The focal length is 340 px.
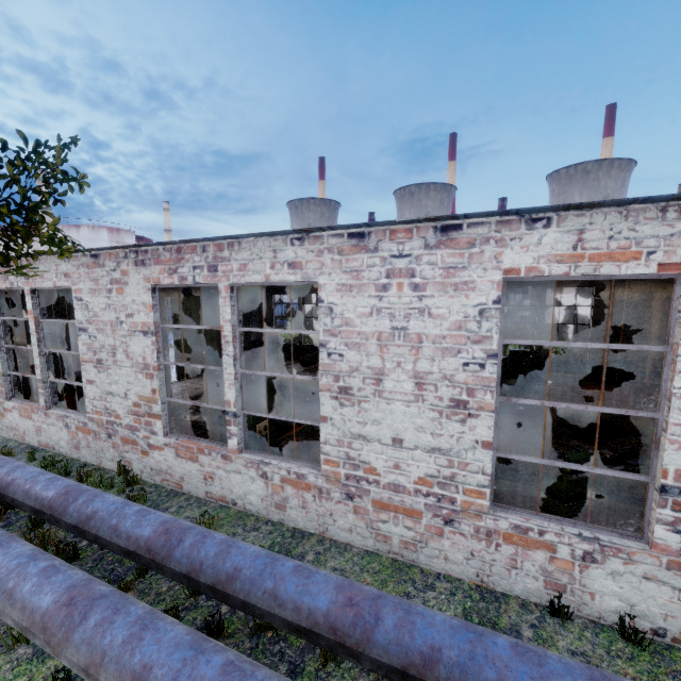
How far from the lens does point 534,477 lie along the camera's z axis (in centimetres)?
722

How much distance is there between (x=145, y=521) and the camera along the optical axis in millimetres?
4258

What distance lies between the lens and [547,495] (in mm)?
5336

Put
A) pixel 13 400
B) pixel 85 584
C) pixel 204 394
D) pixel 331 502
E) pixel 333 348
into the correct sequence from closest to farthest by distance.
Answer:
pixel 85 584 < pixel 333 348 < pixel 331 502 < pixel 13 400 < pixel 204 394

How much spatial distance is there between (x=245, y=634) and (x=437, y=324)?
4509mm

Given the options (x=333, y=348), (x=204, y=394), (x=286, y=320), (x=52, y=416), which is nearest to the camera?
(x=333, y=348)

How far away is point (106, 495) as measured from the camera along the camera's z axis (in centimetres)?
483

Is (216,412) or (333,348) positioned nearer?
(333,348)

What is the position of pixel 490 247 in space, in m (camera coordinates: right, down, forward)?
(1.85, -1.15, 4.20)

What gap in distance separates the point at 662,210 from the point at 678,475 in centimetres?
287

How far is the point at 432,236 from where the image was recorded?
446cm

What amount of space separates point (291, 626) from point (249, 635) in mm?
1413

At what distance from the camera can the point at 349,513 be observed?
218 inches

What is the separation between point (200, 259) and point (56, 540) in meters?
5.28

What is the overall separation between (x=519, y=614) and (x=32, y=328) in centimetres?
1159

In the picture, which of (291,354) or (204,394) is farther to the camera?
(291,354)

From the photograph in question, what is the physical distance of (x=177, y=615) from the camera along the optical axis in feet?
12.9

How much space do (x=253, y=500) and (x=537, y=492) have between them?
4906mm

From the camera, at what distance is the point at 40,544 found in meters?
5.48

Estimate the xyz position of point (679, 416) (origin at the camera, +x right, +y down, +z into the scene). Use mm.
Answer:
(3664, 823, 3682)

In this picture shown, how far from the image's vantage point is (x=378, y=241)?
4.75 meters

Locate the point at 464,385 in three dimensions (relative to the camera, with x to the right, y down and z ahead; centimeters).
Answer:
(165, 60, 454)
